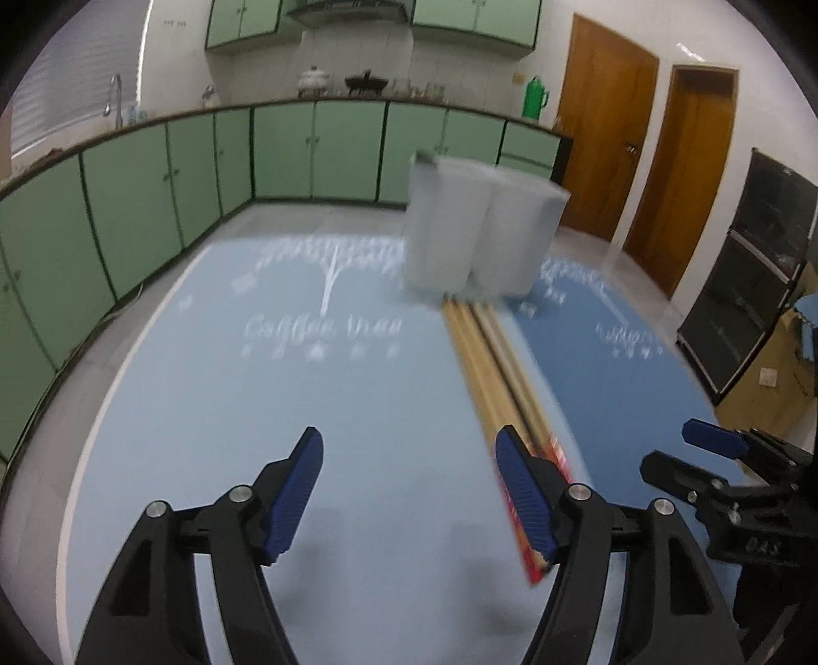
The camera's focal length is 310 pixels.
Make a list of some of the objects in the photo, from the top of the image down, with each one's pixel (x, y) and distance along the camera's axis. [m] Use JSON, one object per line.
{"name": "green thermos", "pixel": [536, 97], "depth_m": 1.381}
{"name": "green cabinet", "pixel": [232, 127], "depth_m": 1.358}
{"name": "green cabinet", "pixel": [411, 128], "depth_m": 1.587}
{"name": "green cabinet", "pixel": [283, 133], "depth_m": 1.605}
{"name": "green cabinet", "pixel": [467, 135], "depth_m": 1.585}
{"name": "green cabinet", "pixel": [347, 139], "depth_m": 1.655}
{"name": "green cabinet", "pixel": [190, 142], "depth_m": 1.048}
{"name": "white plastic container", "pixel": [450, 198], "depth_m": 0.242}
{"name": "white plastic container", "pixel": [524, 214], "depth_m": 0.253}

